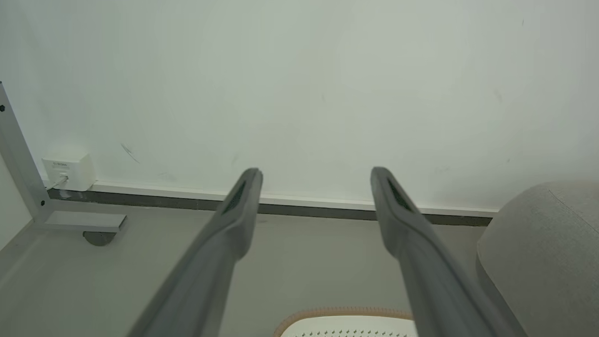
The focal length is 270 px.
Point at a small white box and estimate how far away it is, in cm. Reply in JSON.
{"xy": [68, 163], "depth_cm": 63.9}
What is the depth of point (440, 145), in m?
0.724
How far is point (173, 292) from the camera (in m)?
0.061
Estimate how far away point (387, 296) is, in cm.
63.6
